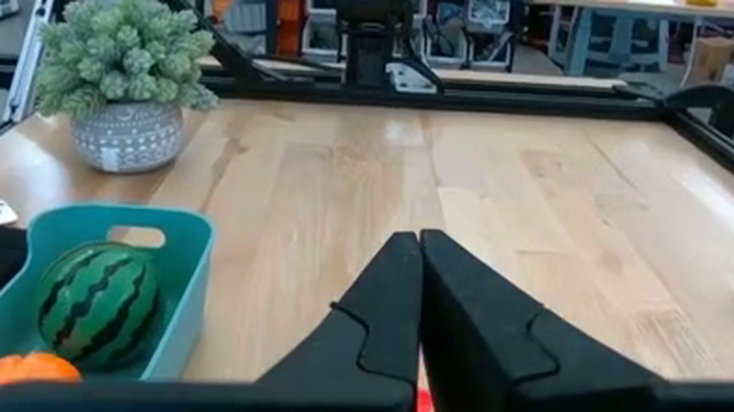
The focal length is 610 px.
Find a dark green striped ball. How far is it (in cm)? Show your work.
Position in the image: (99, 286)
Endpoints: (97, 245), (97, 368)
Span in the image = 368 - 245 = 123 px
Physical span ≈ 5.9 cm
Distance = focal length * physical span / span in the image = 610 * 5.9 / 123 = 29.3 cm
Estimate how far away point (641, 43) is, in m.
2.794
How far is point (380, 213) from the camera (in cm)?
47.3
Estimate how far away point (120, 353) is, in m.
0.295
